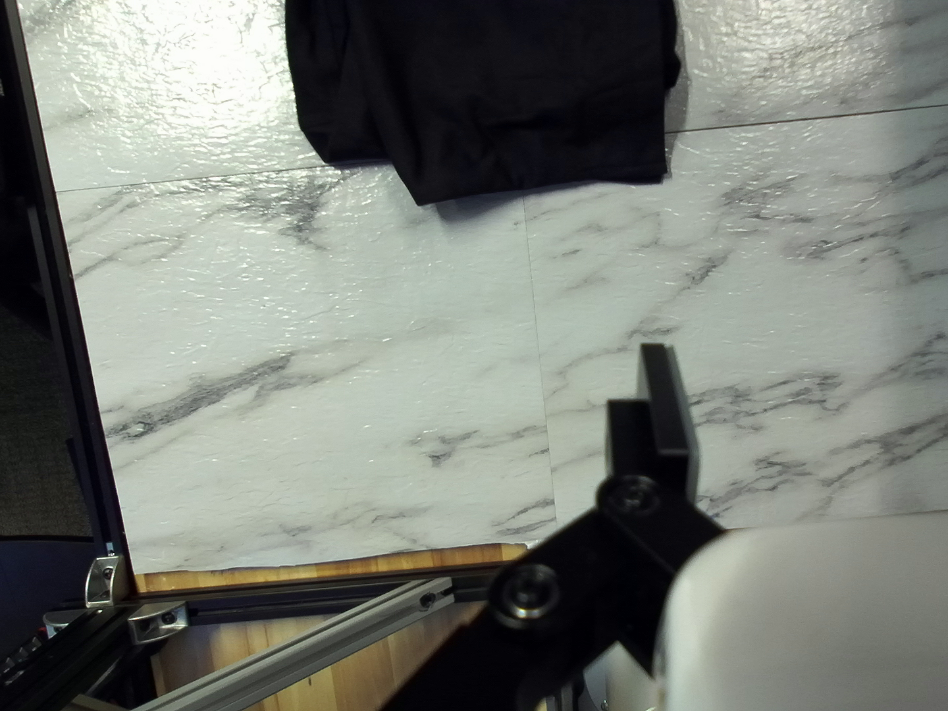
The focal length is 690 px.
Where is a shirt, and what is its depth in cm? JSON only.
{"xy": [515, 91], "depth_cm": 43.6}
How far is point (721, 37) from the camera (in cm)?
44.5
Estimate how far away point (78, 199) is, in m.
0.457
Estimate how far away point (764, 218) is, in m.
0.463
